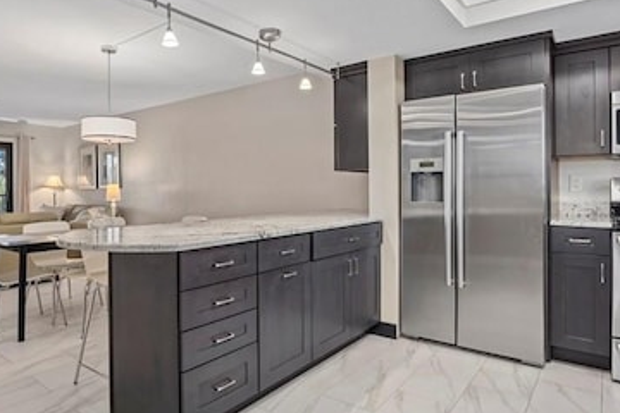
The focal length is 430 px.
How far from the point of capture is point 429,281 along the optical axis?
3396 mm

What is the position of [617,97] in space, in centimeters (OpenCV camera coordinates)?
(203, -73, 305)

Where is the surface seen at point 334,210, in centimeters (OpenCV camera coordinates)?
(23, 4, 435)

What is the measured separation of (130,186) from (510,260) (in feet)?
18.9

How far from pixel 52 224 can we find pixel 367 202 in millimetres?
3117

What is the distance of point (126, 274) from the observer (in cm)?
213

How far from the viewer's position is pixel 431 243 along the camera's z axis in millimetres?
3367

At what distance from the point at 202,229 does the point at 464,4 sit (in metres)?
2.11

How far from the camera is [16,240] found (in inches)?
134

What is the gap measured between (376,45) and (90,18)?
2135mm

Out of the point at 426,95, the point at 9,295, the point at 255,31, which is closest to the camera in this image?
the point at 255,31

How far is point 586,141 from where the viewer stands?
3.17 metres

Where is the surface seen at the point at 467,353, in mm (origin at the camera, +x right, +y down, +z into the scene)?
(1132, 1074, 3269)

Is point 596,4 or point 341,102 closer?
point 596,4

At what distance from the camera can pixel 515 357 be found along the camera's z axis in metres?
3.10

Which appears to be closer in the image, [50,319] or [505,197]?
[505,197]

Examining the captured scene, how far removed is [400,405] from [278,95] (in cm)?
341

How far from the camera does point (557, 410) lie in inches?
97.0

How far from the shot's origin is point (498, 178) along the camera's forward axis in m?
3.11

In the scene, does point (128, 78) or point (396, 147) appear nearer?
point (396, 147)

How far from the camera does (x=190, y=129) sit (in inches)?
230

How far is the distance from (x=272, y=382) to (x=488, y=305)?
1660 millimetres

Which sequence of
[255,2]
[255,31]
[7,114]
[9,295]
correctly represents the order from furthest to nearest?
[7,114]
[9,295]
[255,31]
[255,2]
